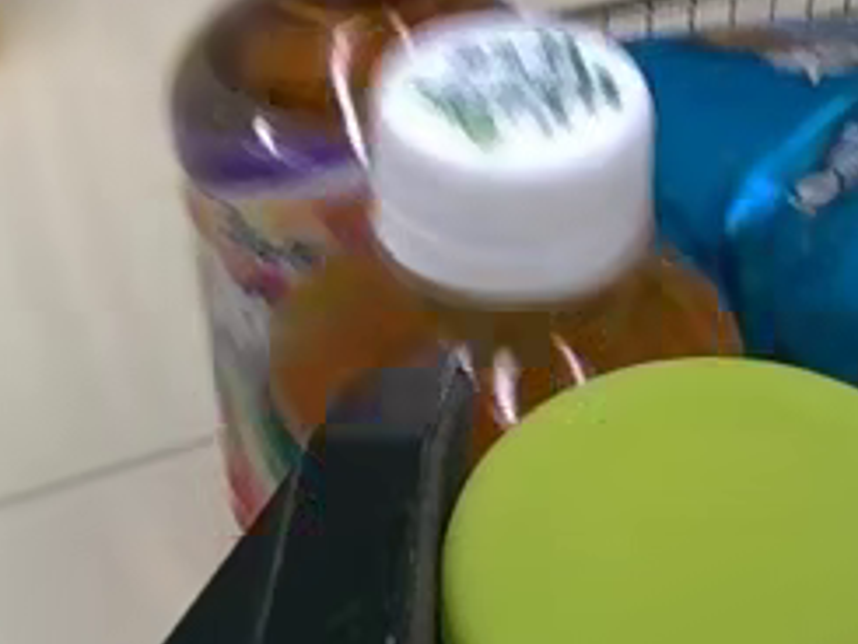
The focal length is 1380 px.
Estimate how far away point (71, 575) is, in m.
0.279
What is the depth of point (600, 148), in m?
0.139
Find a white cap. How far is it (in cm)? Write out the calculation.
Position in the image: (506, 117)
Endpoints: (372, 159), (649, 159)
Apparent size = 649 - 372 = 277 px
Actual size ≈ 2.9 cm
Distance from the camera = focal length · actual size / apparent size = 1380 · 2.9 / 277 = 14.4 cm
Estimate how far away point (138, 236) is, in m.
0.360
